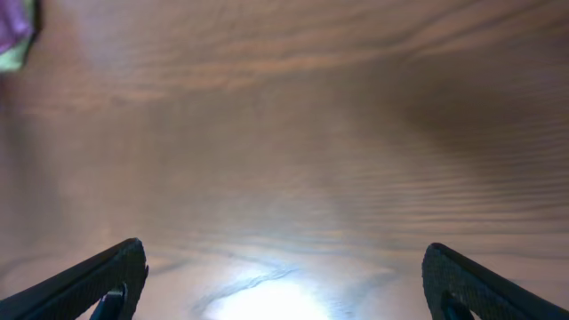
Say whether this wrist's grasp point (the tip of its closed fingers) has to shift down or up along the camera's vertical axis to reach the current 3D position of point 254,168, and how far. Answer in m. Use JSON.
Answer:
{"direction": "up", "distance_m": 0.025}

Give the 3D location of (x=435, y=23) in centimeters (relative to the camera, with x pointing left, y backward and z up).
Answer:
(-13.2, -24.7, 11.7)

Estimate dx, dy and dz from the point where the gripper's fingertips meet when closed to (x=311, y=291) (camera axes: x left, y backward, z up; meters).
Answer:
(-0.025, -0.147, -0.077)

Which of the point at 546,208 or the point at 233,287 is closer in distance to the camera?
the point at 546,208

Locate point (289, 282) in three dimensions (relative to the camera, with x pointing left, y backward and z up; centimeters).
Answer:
(-0.7, -24.9, -10.7)

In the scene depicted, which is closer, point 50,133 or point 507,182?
point 507,182

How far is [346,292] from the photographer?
0.23m

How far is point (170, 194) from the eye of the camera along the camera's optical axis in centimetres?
30.5

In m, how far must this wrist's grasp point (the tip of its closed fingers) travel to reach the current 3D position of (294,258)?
0.17

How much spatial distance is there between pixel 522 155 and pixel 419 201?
0.08 m

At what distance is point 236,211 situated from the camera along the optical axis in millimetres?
277

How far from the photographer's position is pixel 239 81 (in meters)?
0.30

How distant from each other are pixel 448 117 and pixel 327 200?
11.9 cm

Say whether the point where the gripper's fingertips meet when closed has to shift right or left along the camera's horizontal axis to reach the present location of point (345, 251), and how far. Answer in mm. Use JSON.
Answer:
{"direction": "right", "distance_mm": 53}

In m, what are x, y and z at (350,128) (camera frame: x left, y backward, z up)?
(-0.061, -0.255, 0.027)

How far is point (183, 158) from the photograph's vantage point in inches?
12.10

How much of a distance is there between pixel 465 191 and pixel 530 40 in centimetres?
12.8

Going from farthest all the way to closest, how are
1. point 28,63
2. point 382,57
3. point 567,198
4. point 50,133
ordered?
point 28,63, point 50,133, point 382,57, point 567,198

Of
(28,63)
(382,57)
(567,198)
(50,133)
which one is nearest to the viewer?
(567,198)

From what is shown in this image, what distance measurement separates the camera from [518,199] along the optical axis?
0.678 ft

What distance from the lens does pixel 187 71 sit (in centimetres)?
32.6

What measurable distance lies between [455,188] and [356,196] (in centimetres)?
7.6

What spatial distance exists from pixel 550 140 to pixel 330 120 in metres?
0.16

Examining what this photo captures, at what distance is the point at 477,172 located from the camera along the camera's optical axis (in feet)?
0.71

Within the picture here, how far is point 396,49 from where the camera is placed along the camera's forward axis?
9.98 inches

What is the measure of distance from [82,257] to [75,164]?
0.374 ft

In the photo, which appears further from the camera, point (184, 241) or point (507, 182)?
point (184, 241)
